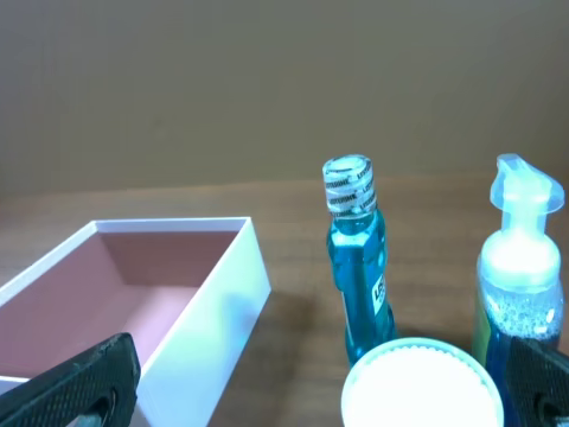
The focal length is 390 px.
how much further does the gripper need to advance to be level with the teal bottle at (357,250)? 13.1 cm ahead.
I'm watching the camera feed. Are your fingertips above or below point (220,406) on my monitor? In the photo, the fingertips are above point (220,406).
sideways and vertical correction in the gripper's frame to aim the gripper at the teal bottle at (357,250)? It's 1.5 cm right and 4.7 cm down.
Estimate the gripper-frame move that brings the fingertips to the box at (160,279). Move 19.9 cm left, 18.2 cm down and 29.7 cm forward.
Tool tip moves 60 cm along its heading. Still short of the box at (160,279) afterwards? No.
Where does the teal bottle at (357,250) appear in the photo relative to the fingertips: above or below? The teal bottle at (357,250) appears above the fingertips in the photo.
